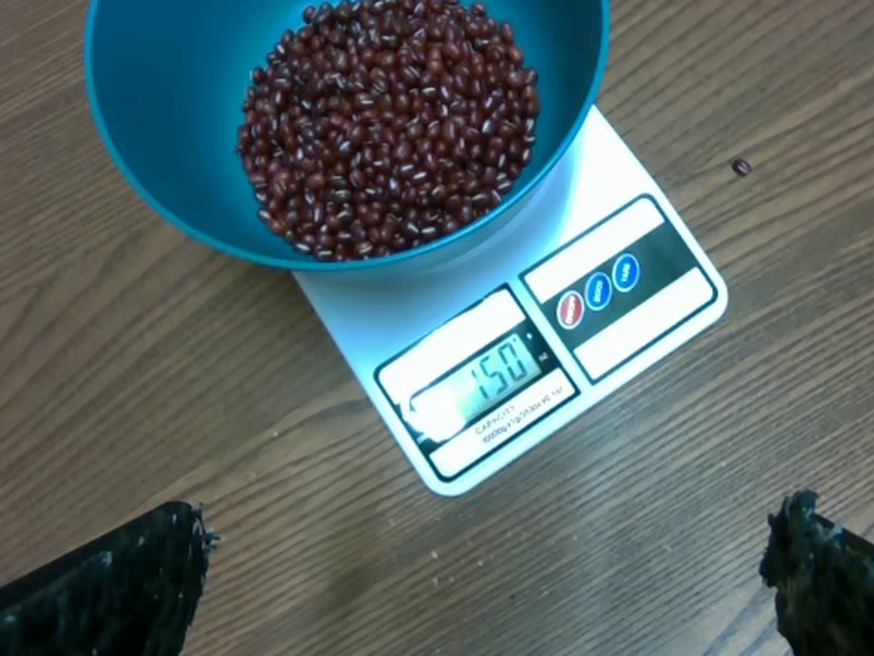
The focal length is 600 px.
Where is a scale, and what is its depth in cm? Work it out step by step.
Position in the image: (491, 342)
Endpoints: (367, 392), (666, 198)
Size in the image = √((666 − 367)² + (392 − 198)²) = 356 px
True size ≈ 15.2 cm
Distance from the camera = focal length × true size / size in the image = 600 × 15.2 / 356 = 25.6 cm
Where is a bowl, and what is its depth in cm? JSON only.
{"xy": [177, 46], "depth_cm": 21.7}
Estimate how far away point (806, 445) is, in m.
0.256
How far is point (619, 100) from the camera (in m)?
0.292
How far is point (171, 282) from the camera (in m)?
0.281
